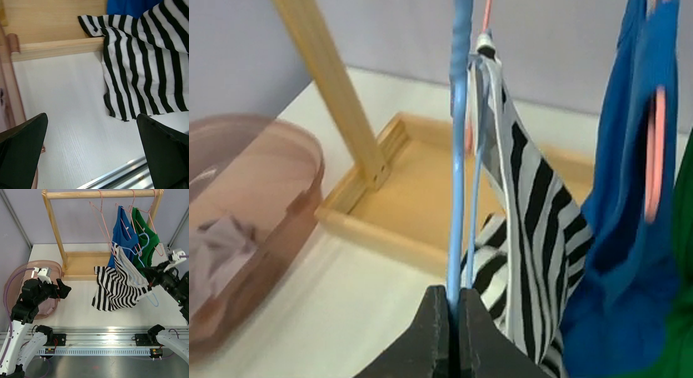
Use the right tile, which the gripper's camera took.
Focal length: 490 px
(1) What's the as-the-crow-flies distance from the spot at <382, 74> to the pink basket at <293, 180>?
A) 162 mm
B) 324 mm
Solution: B) 324 mm
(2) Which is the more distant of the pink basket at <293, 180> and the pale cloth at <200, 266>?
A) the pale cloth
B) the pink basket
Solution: B) the pink basket
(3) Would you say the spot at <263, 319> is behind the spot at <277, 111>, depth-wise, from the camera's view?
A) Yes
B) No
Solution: B) No
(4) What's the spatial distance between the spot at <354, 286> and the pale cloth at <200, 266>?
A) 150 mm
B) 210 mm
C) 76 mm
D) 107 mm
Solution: B) 210 mm
